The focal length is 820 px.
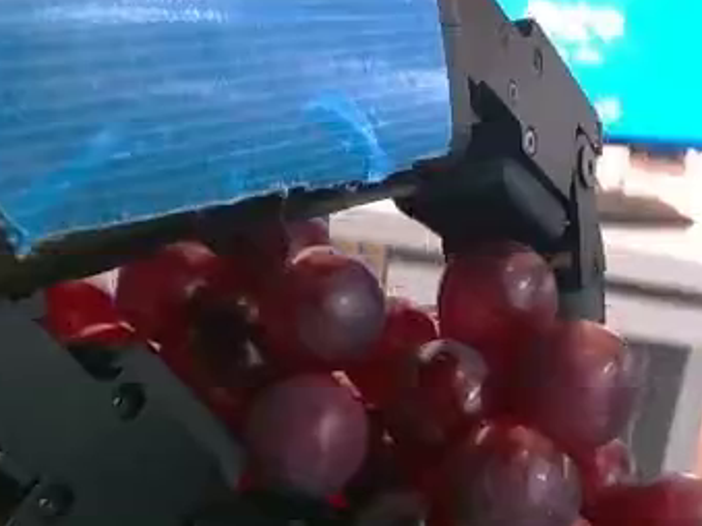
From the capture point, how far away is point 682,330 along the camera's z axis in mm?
1149

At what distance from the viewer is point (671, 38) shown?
1213 mm

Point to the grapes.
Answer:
(506, 485)

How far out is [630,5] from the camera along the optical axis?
3.970 feet

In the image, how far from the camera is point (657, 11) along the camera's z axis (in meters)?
1.207

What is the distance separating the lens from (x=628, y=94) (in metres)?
1.243

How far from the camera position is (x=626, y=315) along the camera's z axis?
115.9 cm
